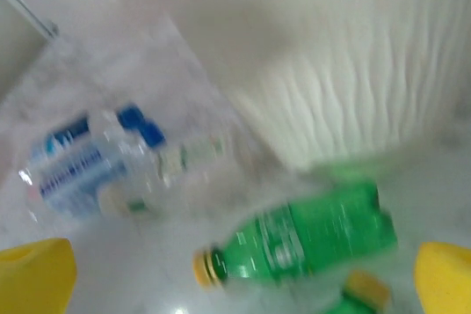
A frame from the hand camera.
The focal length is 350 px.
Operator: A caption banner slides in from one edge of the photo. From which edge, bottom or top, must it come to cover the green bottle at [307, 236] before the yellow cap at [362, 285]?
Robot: top
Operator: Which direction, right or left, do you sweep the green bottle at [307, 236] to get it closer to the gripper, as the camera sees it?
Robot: left
